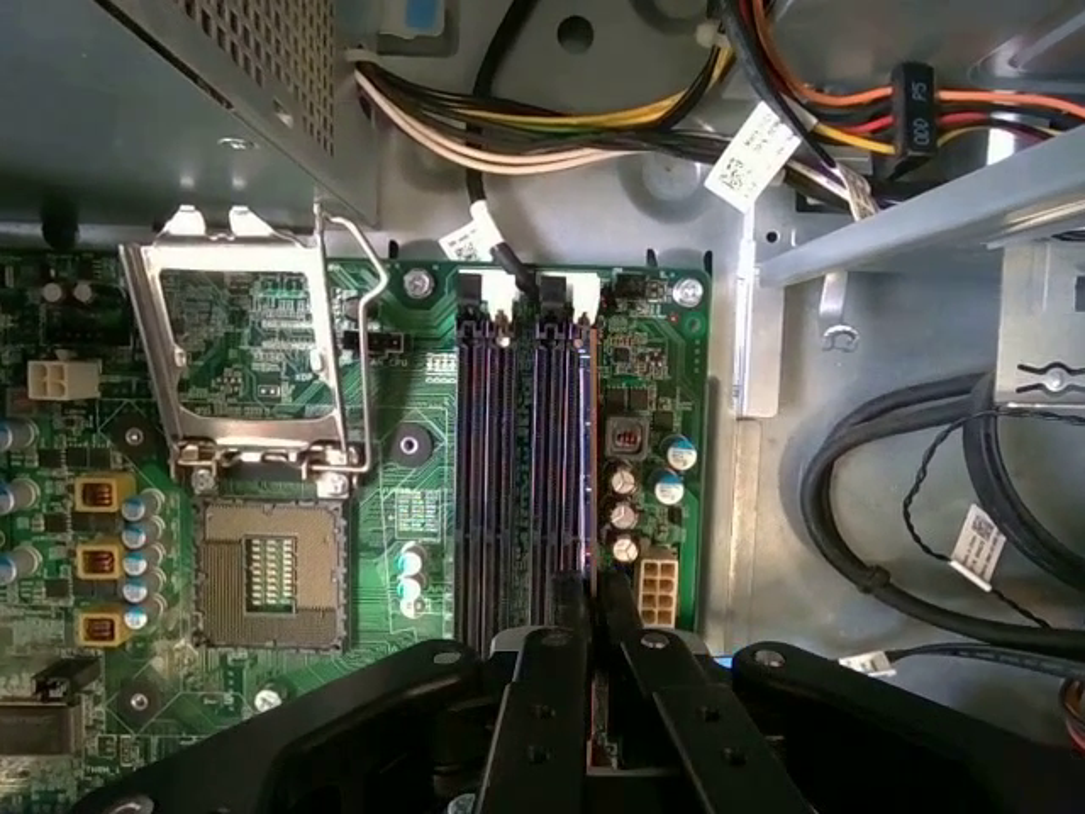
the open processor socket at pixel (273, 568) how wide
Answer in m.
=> 0.040 m
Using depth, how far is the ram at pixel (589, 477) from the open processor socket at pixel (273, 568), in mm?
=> That's roughly 91 mm.
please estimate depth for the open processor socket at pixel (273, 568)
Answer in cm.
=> The depth is 18.4 cm.
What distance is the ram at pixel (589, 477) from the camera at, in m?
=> Depth: 0.172 m.
